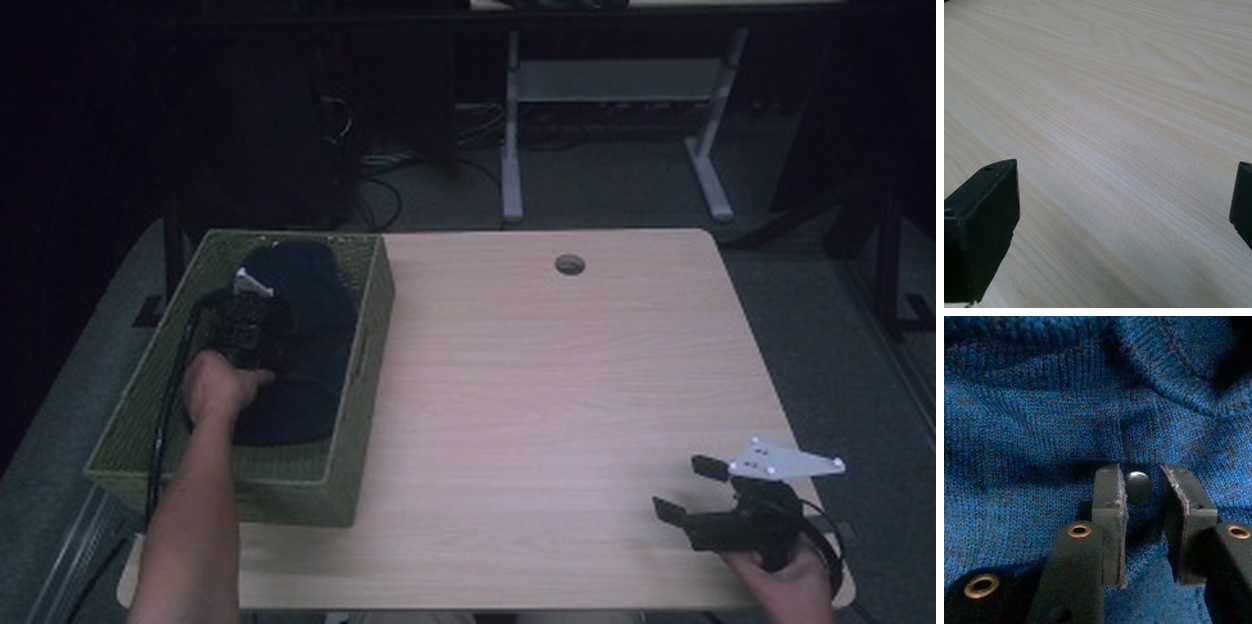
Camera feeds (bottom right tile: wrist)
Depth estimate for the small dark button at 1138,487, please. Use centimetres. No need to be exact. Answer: about 10 centimeters
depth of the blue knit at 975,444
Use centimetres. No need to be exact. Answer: about 10 centimeters
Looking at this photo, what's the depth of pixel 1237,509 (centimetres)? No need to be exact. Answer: about 10 centimeters
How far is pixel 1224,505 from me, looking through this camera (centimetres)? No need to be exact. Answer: about 10 centimeters
